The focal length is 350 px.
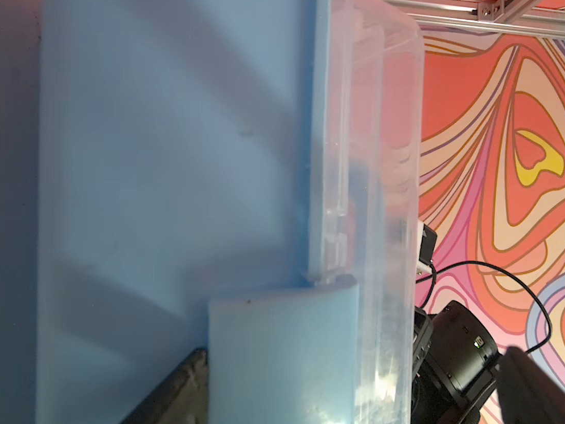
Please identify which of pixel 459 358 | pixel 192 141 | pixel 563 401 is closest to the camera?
pixel 563 401

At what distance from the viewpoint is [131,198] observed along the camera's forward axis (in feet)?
0.315

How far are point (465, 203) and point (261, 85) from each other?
0.538 m

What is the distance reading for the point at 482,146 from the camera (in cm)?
52.8

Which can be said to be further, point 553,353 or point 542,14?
point 553,353

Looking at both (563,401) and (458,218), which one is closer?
(563,401)

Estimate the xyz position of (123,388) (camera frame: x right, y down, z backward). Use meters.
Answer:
(-0.038, 0.041, -0.102)

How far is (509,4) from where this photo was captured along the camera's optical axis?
0.449 m

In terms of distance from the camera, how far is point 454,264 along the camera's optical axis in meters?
0.541

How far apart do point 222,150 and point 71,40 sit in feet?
0.130

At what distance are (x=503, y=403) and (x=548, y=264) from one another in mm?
597

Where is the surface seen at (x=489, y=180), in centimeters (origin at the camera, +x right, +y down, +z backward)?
(35.3, -4.9, -52.9)

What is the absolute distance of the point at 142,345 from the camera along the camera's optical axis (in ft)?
0.334

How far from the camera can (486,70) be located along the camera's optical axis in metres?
0.523

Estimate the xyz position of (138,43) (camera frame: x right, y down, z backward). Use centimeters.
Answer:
(-3.4, -3.8, -8.8)

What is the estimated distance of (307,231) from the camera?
0.358 ft

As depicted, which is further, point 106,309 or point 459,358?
point 459,358

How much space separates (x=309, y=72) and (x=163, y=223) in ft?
0.186

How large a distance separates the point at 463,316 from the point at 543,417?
10.08 inches

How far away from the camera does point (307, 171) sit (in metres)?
0.107

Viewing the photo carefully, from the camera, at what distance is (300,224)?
108 millimetres

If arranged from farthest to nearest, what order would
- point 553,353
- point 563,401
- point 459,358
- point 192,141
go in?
point 553,353
point 459,358
point 192,141
point 563,401

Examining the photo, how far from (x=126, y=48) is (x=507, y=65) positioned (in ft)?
2.103
